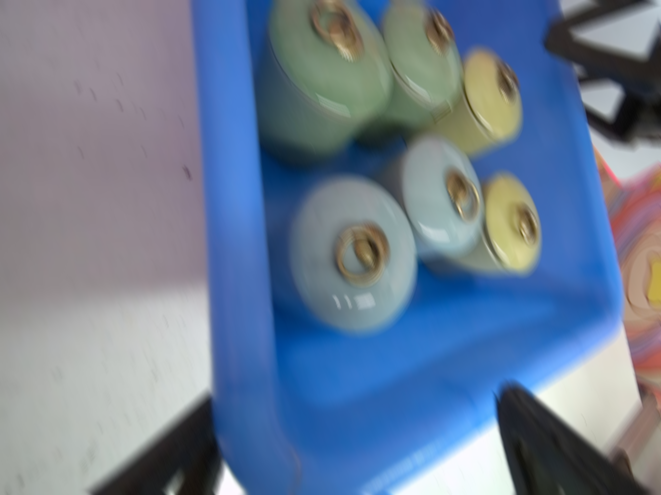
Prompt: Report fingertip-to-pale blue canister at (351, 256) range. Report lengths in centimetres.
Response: 6.1 cm

